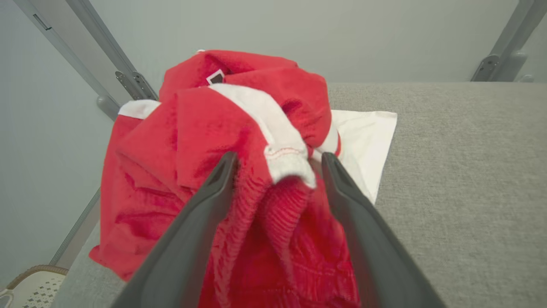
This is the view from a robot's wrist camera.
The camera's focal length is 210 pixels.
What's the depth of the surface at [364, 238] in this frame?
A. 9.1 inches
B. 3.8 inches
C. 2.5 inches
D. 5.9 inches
C.
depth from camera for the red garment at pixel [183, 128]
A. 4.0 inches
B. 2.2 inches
A.
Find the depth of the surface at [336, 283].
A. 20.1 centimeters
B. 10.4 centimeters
B.
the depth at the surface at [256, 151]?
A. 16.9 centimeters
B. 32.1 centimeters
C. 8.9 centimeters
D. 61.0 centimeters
C.
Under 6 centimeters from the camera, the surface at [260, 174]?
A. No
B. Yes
A.
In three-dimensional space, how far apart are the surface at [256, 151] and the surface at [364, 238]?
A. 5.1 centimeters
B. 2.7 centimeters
A.
